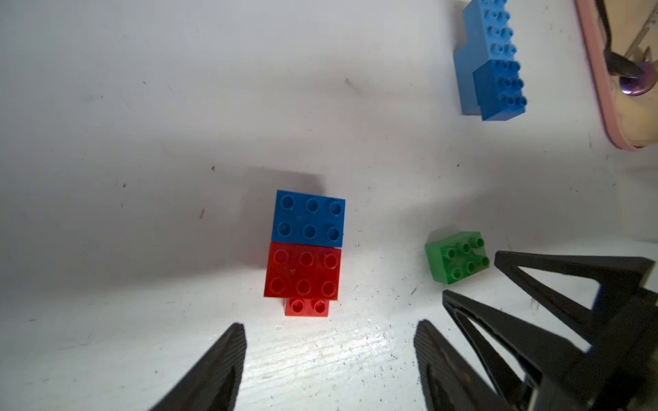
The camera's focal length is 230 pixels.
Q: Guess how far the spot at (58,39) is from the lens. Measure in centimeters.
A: 16.3 centimeters
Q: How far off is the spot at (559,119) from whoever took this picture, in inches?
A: 11.2 inches
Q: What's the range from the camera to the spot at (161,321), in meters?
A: 0.160 meters
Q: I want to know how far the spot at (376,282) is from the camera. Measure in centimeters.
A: 20.2 centimeters
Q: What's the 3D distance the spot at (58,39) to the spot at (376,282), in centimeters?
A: 29.5 centimeters
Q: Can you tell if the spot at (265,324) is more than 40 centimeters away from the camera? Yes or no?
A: no
